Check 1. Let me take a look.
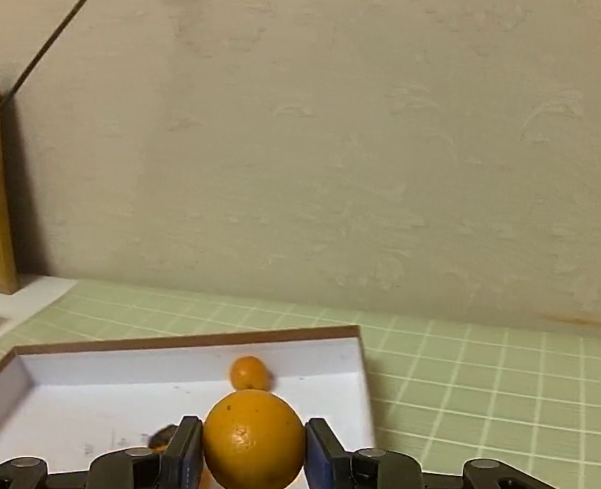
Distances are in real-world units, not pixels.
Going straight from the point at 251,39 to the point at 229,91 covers 6.5 cm.
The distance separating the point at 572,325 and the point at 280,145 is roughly 35.5 cm.
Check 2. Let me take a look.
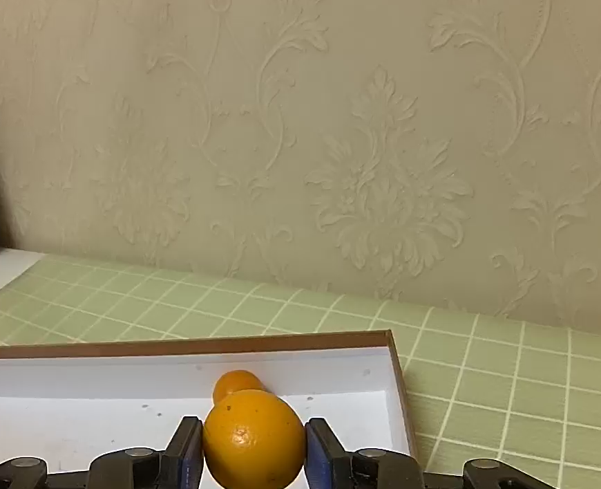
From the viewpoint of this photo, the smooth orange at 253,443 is 12.0 cm away.
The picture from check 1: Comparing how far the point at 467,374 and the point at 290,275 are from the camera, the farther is the point at 290,275.
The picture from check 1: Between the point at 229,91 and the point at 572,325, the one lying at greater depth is the point at 229,91.
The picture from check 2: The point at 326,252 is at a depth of 45.8 cm.
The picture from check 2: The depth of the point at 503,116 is 34.9 cm.
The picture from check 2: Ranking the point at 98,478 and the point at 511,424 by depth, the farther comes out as the point at 511,424.
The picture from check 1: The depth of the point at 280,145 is 54.3 cm.
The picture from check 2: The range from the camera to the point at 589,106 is 31.7 cm.
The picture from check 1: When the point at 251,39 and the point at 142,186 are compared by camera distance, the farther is the point at 142,186.
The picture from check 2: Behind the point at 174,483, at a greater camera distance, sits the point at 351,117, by 31.0 cm.
